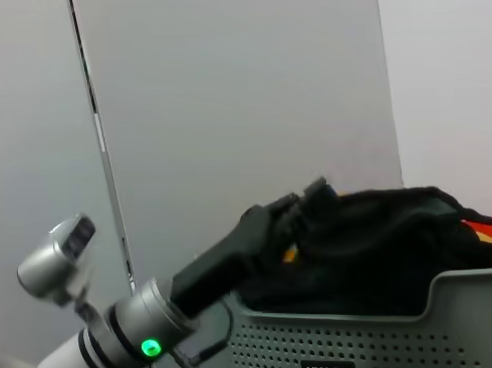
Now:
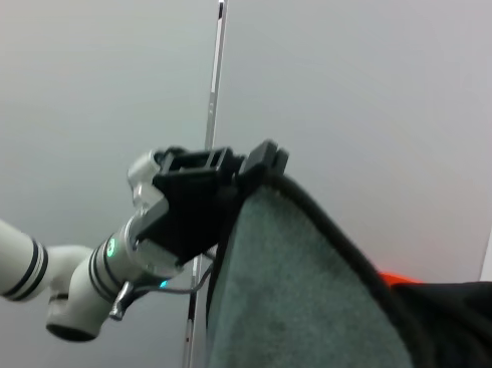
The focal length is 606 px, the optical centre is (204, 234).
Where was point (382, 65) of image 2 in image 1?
[245, 42]
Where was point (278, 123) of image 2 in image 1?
[168, 123]
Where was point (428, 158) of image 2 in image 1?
[318, 114]
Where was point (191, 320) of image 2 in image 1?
hidden
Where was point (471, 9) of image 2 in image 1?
out of view
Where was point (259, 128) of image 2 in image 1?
[152, 132]
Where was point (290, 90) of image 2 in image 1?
[169, 89]
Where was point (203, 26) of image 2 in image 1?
[67, 53]
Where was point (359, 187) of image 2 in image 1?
[265, 159]
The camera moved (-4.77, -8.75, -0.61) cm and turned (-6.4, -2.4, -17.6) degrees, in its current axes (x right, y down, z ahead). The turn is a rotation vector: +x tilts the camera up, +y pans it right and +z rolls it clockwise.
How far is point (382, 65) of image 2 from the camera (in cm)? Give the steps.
In image 1: (245, 42)
Lens distortion: small
Without the rotation = (245, 42) rotated by (6.4, 2.4, 17.6) degrees = (342, -9)
Disparity in y = -9 - 65 = -74 px
Pixels from centre = -9 - 234 = -243 px
Depth = (focal length × move down - pixels from centre × move ahead) / disparity = (606 × (-8.75) - (-243) × (-0.61)) / (-74) = (-5302.5 - 148.23) / (-74) = -5450.73 / (-74) = 73.7 cm
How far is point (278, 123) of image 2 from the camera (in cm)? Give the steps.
In image 1: (168, 123)
Lens distortion: small
Without the rotation = (168, 123) rotated by (6.4, 2.4, 17.6) degrees = (239, 50)
Disparity in y = 50 - 123 = -73 px
Pixels from centre = 50 - 234 = -184 px
Depth = (focal length × move down - pixels from centre × move ahead) / disparity = (606 × (-8.75) - (-184) × (-0.61)) / (-73) = (-5302.5 - 112.24) / (-73) = -5414.74 / (-73) = 74.2 cm
